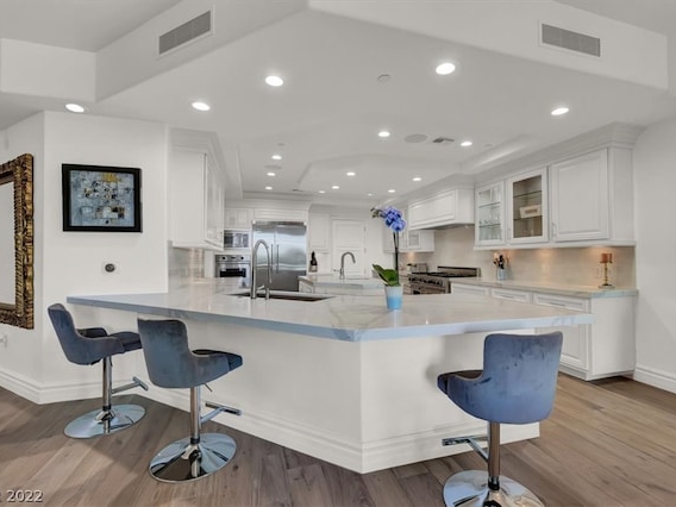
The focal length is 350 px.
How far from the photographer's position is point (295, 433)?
2.13m

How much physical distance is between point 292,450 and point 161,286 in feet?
6.14

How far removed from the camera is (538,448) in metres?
2.13

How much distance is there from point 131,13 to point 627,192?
4.33 metres

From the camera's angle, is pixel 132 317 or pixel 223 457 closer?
pixel 223 457

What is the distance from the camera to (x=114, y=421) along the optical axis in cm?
248

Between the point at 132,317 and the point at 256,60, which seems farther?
the point at 132,317

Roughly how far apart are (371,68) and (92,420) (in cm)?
301

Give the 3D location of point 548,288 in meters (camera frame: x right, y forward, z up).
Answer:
(2.15, 3.54, -0.36)

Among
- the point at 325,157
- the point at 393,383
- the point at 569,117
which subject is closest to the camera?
the point at 393,383

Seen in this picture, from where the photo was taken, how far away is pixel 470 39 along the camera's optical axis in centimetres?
190

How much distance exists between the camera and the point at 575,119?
299 cm

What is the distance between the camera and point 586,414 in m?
2.56

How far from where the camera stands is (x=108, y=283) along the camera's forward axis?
9.87 feet

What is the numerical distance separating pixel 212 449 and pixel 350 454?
0.83 m

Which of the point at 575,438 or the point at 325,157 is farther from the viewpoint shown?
the point at 325,157

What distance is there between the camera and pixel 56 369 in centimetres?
296

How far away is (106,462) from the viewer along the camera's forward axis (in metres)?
2.06

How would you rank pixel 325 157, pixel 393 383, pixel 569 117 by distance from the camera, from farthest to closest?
pixel 325 157
pixel 569 117
pixel 393 383

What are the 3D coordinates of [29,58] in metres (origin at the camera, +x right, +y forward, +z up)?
(-2.19, 2.59, 1.38)

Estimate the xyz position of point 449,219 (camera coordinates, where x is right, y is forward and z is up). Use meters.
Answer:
(1.73, 5.40, 0.53)

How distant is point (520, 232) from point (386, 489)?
11.6 feet

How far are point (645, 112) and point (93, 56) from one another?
4.40 m
